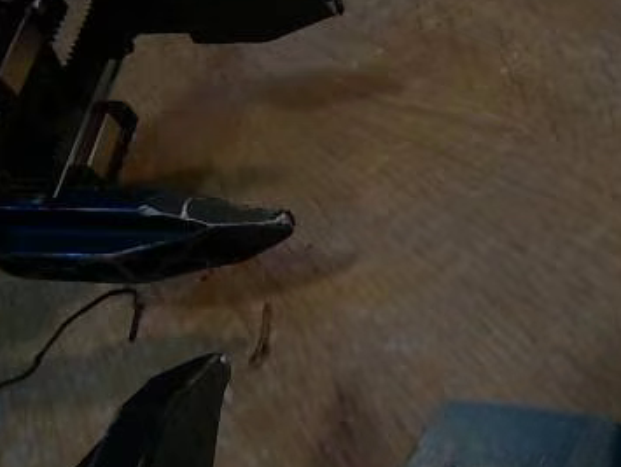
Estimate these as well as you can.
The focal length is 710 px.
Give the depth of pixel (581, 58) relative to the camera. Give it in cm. 18.3cm
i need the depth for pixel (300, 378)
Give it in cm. 15.2cm
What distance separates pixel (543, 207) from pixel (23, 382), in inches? 5.5in
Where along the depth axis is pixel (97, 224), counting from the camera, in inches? 6.6in
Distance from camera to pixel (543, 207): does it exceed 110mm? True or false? true
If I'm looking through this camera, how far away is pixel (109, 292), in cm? 20.5cm
